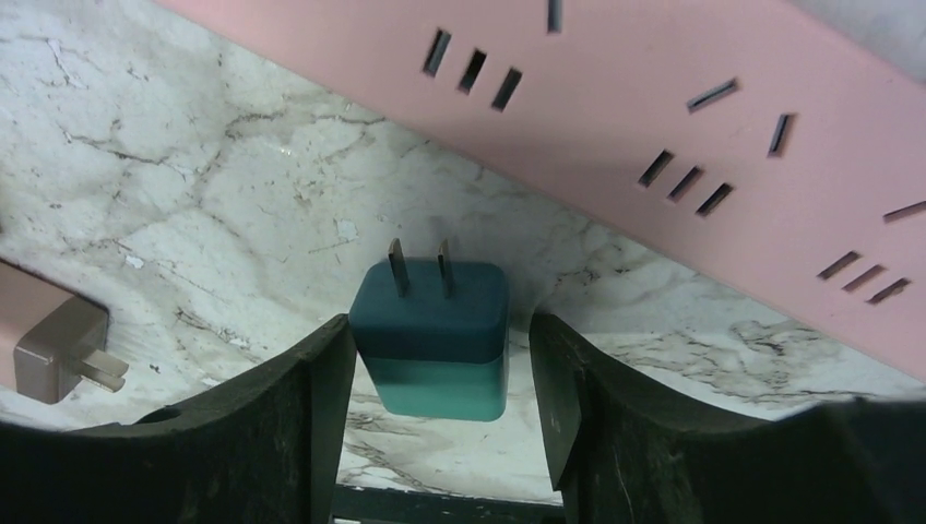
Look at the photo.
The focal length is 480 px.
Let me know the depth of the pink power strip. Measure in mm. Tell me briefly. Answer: Maybe 75 mm.
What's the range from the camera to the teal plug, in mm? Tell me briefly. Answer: About 124 mm from the camera.
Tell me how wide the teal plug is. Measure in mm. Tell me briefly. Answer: Approximately 41 mm.
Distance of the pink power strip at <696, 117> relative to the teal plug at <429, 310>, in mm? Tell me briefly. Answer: 76 mm
